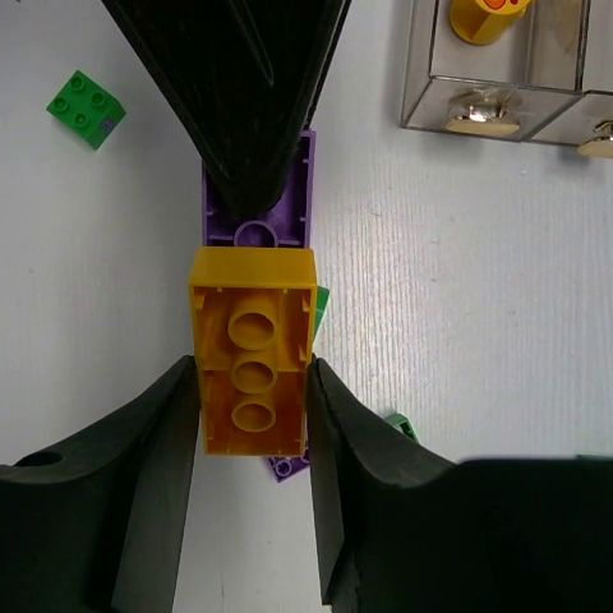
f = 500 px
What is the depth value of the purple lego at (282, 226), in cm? 14.6 centimeters
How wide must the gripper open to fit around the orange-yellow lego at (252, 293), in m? 0.031 meters
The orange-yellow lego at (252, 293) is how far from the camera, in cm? 12.7 centimeters
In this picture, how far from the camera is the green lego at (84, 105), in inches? 11.9 inches
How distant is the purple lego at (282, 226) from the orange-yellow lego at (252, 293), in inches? 1.1 inches
